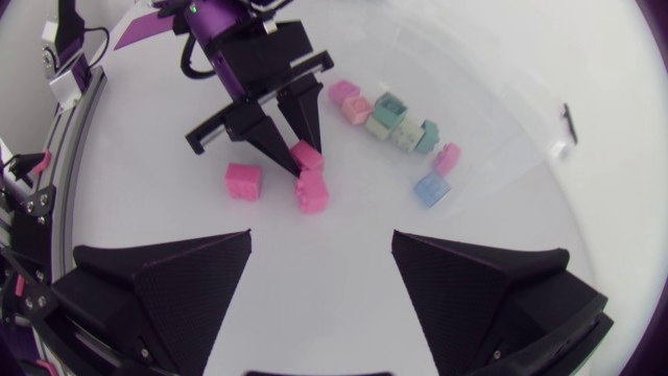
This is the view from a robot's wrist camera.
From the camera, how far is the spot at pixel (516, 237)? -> approximately 26.3 cm
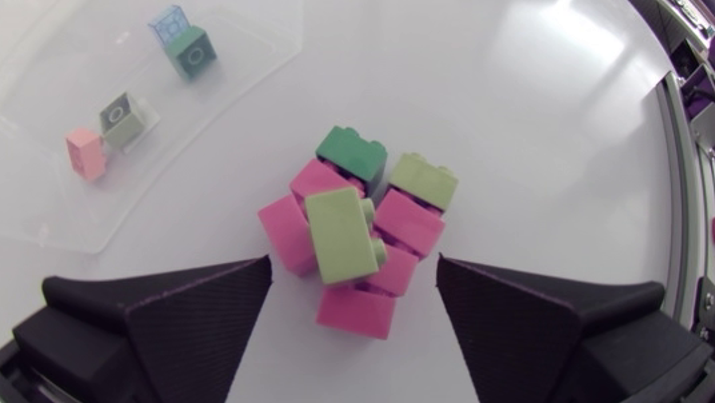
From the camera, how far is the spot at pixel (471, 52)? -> approximately 21.7 cm
